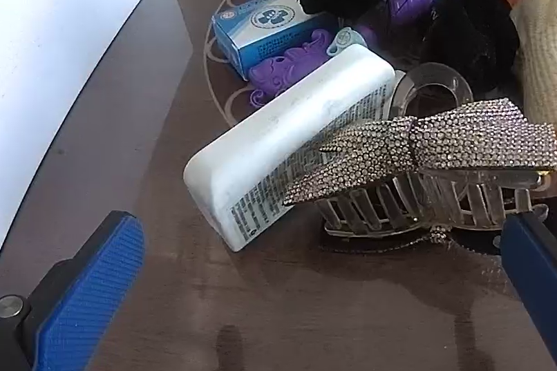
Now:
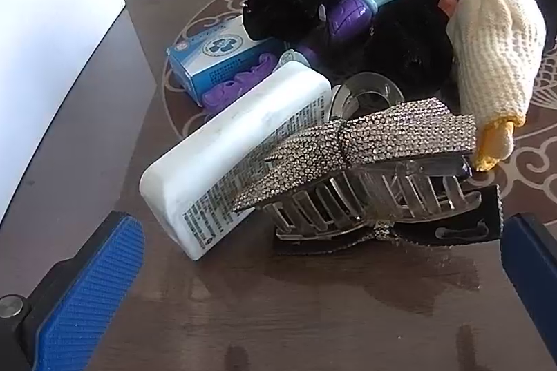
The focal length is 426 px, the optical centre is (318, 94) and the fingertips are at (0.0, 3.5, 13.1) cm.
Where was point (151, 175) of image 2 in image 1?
[199, 163]
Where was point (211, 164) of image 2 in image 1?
[265, 155]
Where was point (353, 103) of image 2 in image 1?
[416, 94]
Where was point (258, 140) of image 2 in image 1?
[316, 129]
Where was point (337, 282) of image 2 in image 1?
[379, 280]
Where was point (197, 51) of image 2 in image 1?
[246, 22]
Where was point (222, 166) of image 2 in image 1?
[277, 156]
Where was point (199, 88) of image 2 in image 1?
[246, 62]
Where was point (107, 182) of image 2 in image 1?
[137, 156]
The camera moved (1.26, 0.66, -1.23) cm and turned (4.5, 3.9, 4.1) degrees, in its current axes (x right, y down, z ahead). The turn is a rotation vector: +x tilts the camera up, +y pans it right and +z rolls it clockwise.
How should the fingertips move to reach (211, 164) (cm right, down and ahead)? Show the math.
Same point in image 1: (265, 155)
Lens distortion: small
Without the rotation = (265, 155) rotated by (-4.5, -3.9, -4.1) degrees = (240, 195)
Parallax in y = 195 − 164 = 31 px
Pixels from centre = 195 − 94 = 101 px
Depth = (focal length × move down − pixels from centre × move ahead) / parallax = (426 × 0.66 − 101 × (-1.23)) / 31 = (281.16 − (-124.23)) / 31 = 405.39 / 31 = 13.1 cm
Right of the camera = (x − centre x) × depth / focal length = (211 − 318) × 13.1 / 426 = -3.3 cm
Down from the camera = (y − centre y) × depth / focal length = (164 − 94) × 13.1 / 426 = 2.2 cm
Offset = (right, down, depth) − fingertips = (-3.3, 2.2, 13.1) − (0.0, 3.5, 13.1) = (-3.3, -1.3, 0.0) cm
Between the fingers? maybe
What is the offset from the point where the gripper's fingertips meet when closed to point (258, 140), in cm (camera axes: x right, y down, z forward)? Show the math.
Same point in image 1: (316, 129)
Lens distortion: small
Without the rotation = (316, 129) rotated by (-4.5, -3.9, -4.1) degrees = (291, 164)
Parallax in x = 291 − 258 = 33 px
Pixels from centre = 291 − 318 = -27 px
Depth = (focal length × move right − pixels from centre × move ahead) / parallax = (426 × 1.26 − (-27) × (-1.23)) / 33 = (536.76 − 33.21) / 33 = 503.55 / 33 = 15.3 cm
Right of the camera = (x − centre x) × depth / focal length = (258 − 318) × 15.3 / 426 = -2.2 cm
Down from the camera = (y − centre y) × depth / focal length = (140 − 94) × 15.3 / 426 = 1.7 cm
Offset = (right, down, depth) − fingertips = (-2.2, 1.7, 15.3) − (0.0, 3.5, 13.1) = (-2.2, -1.8, 2.2) cm
Between the fingers? no
